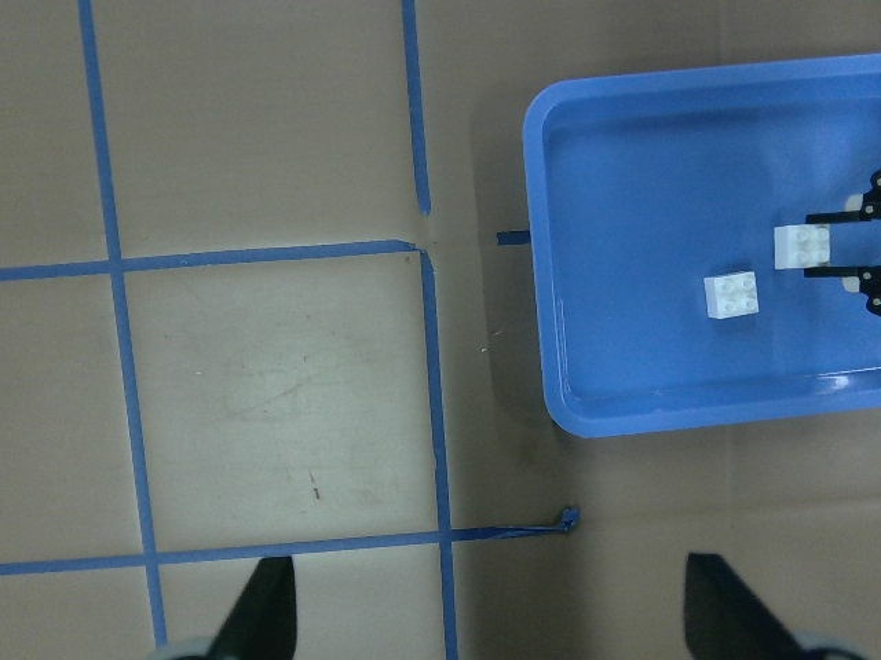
For alignment with the blue tray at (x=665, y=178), would you move the gripper left or right? Tell me briefly. -> Confirmed: right.
Would the gripper still be short of the blue tray after advancing 0.24 m in the direction it points? -> yes
What movement along the gripper's own three axes takes its tips to the block at (x=733, y=296) in m? Reply in plain English. -> 0.207 m right, 0.048 m up and 0.340 m forward to reach the block at (x=733, y=296).
How far is the blue tray from the tool's pointing line, up or down, in the wrist camera image in m? Answer in a sentence. -> Shift 0.139 m up to line up.
